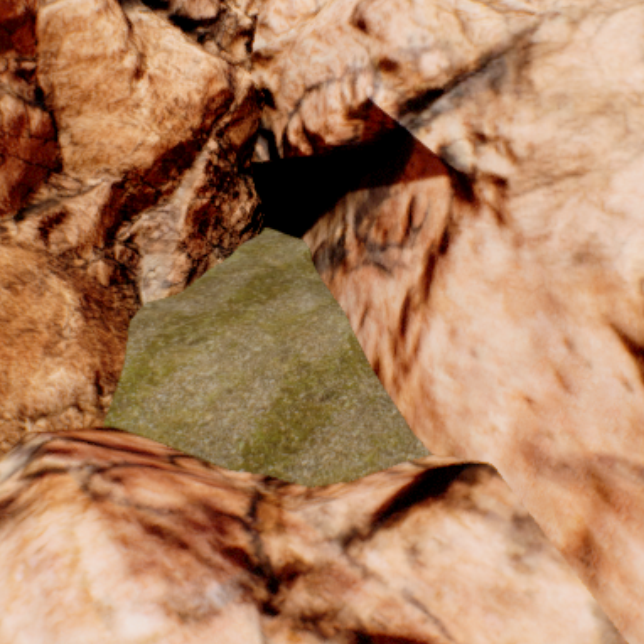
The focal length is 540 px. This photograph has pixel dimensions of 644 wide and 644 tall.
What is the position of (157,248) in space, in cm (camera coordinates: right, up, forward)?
(-379, 175, 1229)

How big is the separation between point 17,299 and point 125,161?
3.46 meters

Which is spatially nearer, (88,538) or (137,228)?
(88,538)

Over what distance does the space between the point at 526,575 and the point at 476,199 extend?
200 inches

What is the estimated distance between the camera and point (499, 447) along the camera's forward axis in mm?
7817

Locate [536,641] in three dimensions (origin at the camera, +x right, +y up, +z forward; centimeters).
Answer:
(234, -340, 649)

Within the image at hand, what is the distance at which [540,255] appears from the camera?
7404 millimetres

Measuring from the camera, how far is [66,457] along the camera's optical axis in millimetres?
7630

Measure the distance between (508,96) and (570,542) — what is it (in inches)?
245

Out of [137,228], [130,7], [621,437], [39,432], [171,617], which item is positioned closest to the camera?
[171,617]

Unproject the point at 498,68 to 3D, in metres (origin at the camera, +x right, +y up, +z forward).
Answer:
(2.84, 4.10, 8.17)

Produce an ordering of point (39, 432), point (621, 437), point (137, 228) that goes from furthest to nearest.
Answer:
point (137, 228)
point (39, 432)
point (621, 437)

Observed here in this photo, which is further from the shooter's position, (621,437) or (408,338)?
(408,338)

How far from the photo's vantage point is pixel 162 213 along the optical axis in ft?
39.4

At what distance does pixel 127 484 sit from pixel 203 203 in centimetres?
702

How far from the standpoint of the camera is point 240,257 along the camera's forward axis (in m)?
14.8

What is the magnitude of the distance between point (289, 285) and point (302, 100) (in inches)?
174

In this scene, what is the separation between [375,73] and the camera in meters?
9.41

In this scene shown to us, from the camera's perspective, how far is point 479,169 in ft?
27.3

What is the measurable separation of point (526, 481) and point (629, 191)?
3955 mm

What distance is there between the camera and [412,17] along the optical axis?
28.7 ft

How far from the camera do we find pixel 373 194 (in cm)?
1146

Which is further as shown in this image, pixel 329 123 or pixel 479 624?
pixel 329 123
